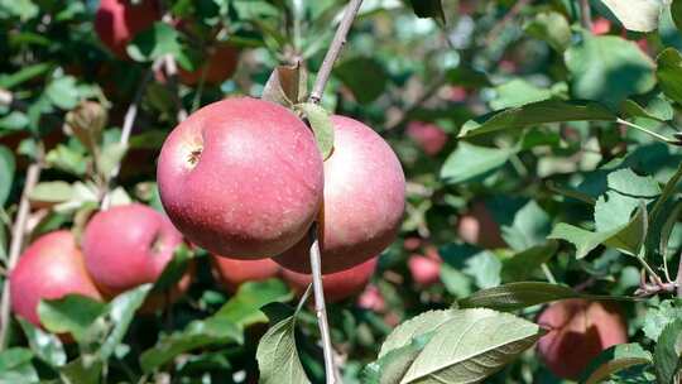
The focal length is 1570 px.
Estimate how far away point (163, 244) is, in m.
1.050
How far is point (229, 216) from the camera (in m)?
0.737
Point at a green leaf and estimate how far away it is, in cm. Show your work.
Pixel: (537, 116)
Edges: (462, 126), (609, 110)
Span in the image = √((609 − 462)² + (126 − 110)²) = 148 px
Physical span ≈ 7.5 cm
Distance = focal length × physical span ÷ span in the image = 1570 × 7.5 ÷ 148 = 79.6 cm
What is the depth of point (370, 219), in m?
0.775
